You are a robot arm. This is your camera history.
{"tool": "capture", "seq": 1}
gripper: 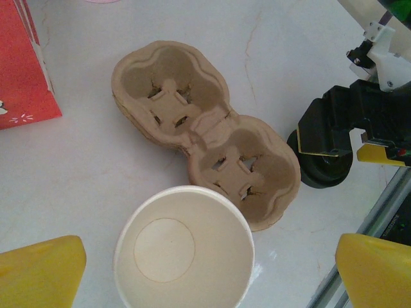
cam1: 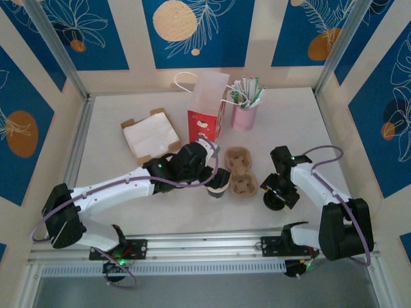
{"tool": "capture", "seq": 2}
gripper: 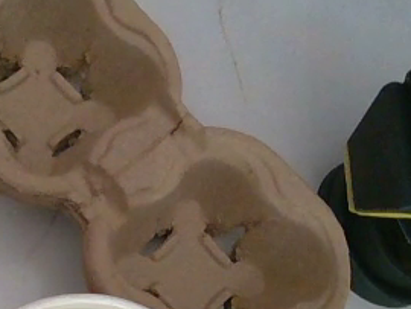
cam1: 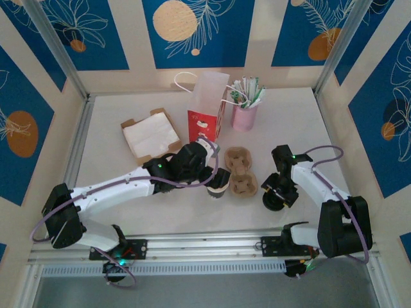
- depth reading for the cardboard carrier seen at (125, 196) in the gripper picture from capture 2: 240 mm
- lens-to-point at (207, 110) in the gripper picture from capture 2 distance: 343 mm
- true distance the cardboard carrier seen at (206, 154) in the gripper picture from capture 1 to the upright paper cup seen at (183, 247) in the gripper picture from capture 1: 100 mm
